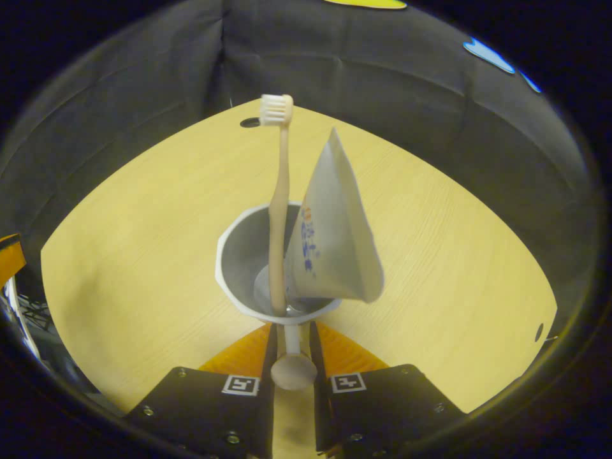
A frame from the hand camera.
pixel (x=221, y=132) camera depth (cm): 36.6
viewer distance to pixel (x=414, y=183) (cm): 31.7
front-most of pixel (x=373, y=121), pixel (x=160, y=216): pixel (x=160, y=216)
pixel (x=183, y=331) observed depth (cm): 16.7
closer to viewer pixel (x=299, y=162) vs pixel (x=218, y=206): pixel (x=218, y=206)
Euclidean distance pixel (x=218, y=206) to pixel (x=414, y=183) (cm): 32.0
estimated 3D distance, pixel (x=299, y=162) to pixel (x=373, y=121) (cm): 26.1
